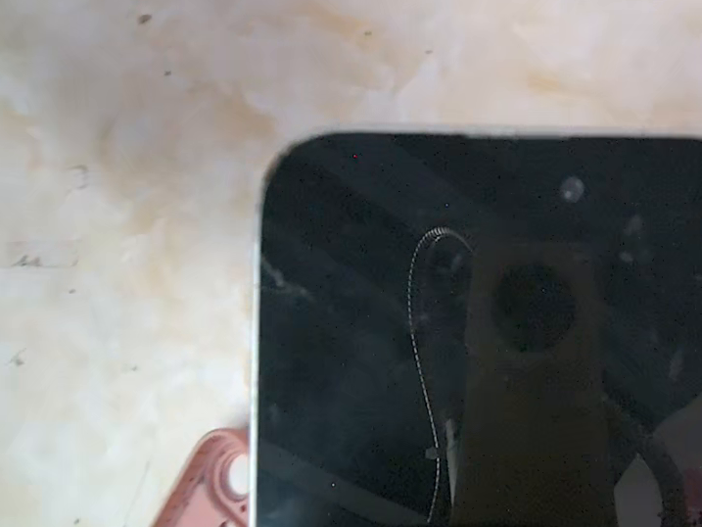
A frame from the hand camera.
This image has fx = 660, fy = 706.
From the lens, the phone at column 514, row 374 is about 8.5cm away.
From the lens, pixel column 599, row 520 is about 8.0cm away.
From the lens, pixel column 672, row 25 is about 20.9cm away.
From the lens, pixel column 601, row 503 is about 8.0cm away.
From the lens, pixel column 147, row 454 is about 27.5cm away.
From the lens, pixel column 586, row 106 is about 21.7cm away.
